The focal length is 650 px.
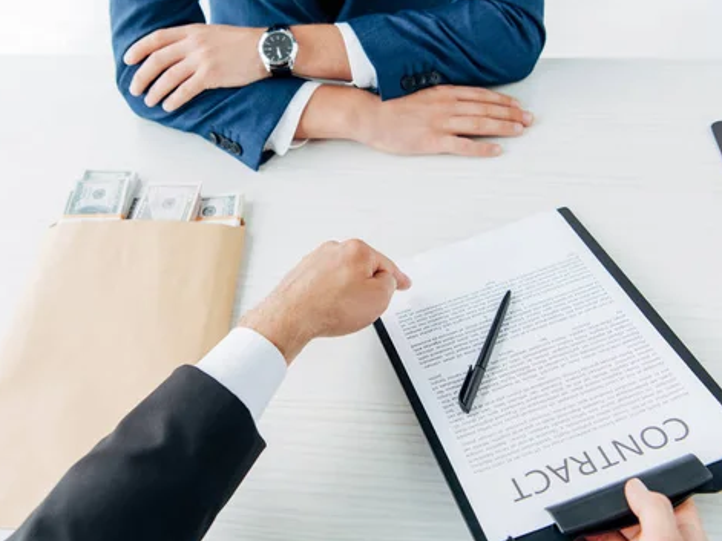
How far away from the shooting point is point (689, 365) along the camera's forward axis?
2.20ft

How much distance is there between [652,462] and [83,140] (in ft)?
2.85

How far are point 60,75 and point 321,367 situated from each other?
0.74 m

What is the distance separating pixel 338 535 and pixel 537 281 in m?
0.36

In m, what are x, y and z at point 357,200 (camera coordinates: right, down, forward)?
(0.00, -0.09, 0.88)

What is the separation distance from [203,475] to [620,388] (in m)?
0.41

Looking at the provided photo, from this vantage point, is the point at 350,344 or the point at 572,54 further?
the point at 572,54

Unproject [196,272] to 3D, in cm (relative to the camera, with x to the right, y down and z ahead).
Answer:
(-20, 0, 77)

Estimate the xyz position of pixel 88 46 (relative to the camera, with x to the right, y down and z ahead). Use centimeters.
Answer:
(-98, -80, 228)

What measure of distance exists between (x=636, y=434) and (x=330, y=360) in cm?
31

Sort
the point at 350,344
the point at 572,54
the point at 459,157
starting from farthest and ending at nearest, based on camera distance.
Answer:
1. the point at 572,54
2. the point at 459,157
3. the point at 350,344

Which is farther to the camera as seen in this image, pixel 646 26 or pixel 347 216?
pixel 646 26

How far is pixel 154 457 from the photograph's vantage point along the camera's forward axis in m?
0.55

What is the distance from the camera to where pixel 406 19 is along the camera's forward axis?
0.97 metres

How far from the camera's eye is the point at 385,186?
89 centimetres

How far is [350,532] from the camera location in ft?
1.98

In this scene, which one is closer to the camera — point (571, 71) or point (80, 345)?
point (80, 345)

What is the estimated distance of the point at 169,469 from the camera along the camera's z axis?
553 mm

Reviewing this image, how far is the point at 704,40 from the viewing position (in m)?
2.06

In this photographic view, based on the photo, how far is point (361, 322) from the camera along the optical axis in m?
0.70

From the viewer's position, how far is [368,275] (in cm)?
70

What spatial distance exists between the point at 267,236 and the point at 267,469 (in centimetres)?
31

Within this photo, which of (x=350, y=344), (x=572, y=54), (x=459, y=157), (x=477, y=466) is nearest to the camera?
(x=477, y=466)
